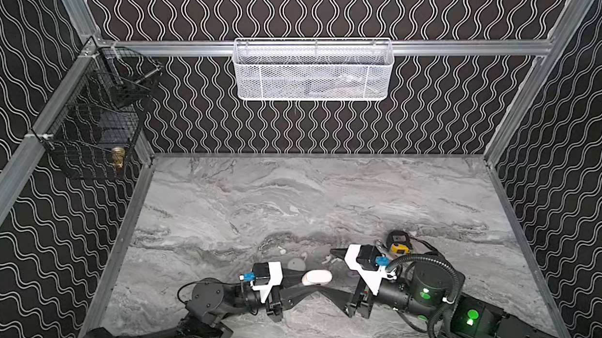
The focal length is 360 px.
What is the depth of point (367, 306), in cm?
57.4
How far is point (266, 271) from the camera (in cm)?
60.1
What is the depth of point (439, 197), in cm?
112.1
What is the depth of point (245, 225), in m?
1.053
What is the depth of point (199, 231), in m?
1.042
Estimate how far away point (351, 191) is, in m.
1.142
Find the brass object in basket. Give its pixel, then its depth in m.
(116, 151), 0.838 m
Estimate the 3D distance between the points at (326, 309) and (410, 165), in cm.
57.9
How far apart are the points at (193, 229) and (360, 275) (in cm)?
63.0
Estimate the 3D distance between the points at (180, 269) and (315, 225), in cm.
39.3
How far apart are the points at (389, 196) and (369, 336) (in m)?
0.444
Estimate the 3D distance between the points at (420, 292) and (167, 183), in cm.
89.1
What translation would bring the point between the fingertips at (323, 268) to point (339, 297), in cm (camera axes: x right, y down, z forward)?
2.2, 3.5, -6.2
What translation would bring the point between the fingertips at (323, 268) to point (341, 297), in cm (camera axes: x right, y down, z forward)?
2.6, 3.4, -6.4
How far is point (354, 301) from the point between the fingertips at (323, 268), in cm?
9.6
